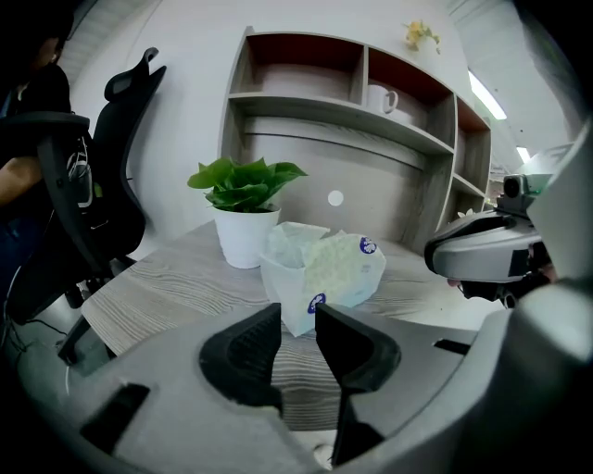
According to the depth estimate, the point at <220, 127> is 248 mm from the camera.
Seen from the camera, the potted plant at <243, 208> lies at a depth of 194 mm.
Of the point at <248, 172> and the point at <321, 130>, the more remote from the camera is the point at <321, 130>.
